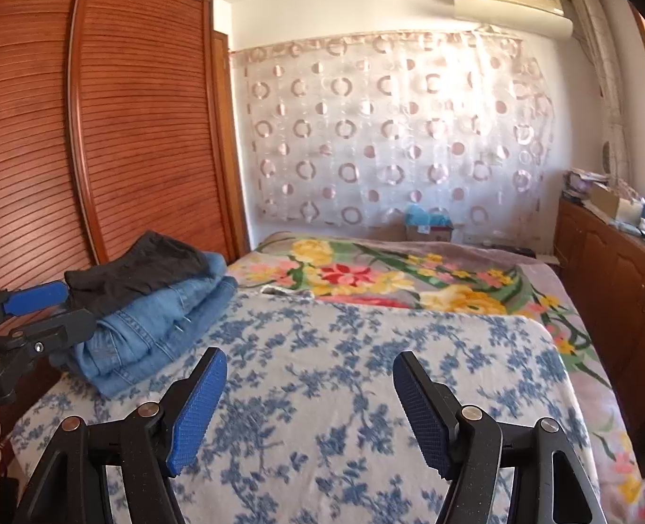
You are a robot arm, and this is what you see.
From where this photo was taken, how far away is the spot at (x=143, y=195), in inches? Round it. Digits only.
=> 35
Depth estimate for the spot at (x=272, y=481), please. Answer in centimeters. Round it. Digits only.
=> 20
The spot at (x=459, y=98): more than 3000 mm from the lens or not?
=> no
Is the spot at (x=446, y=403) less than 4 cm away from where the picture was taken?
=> no
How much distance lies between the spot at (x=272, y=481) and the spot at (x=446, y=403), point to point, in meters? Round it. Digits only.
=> 0.20
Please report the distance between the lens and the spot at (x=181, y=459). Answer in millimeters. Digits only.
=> 58
